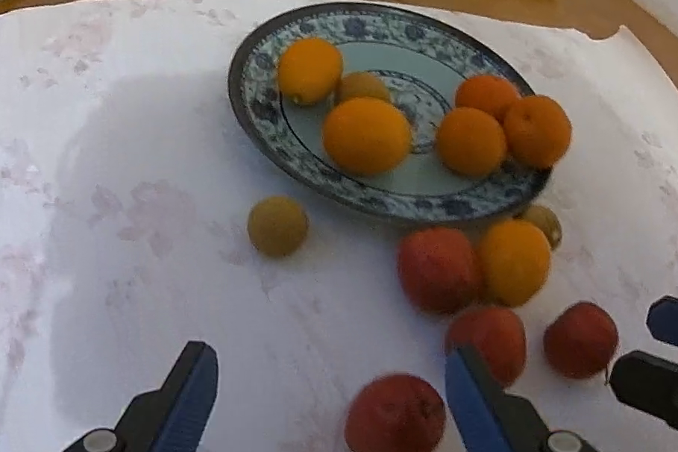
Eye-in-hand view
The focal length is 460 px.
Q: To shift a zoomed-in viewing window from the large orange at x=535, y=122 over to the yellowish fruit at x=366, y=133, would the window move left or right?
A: left
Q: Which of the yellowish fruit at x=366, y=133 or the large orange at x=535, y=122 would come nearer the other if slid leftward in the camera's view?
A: the large orange
